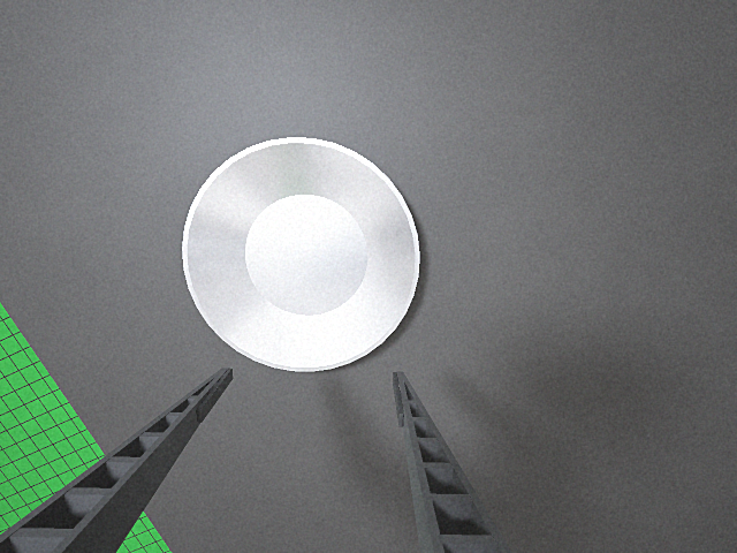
<question>What depth does the camera see the plate @ (x=301, y=254) at? Give it in centimetres. Number only.</question>
<answer>25.8</answer>
<question>Farther one, the spot at pixel (x=51, y=184) or the spot at pixel (x=271, y=468)?</question>
<answer>spot at pixel (x=271, y=468)</answer>
<question>I want to know how far the spot at pixel (x=245, y=313) is from the camera. Give it in centimetres. Number only.</question>
<answer>25.7</answer>
<question>Let me check the distance from the spot at pixel (x=157, y=544) to the plate @ (x=301, y=254). Give it in centimetres. Number only.</question>
<answer>141.5</answer>
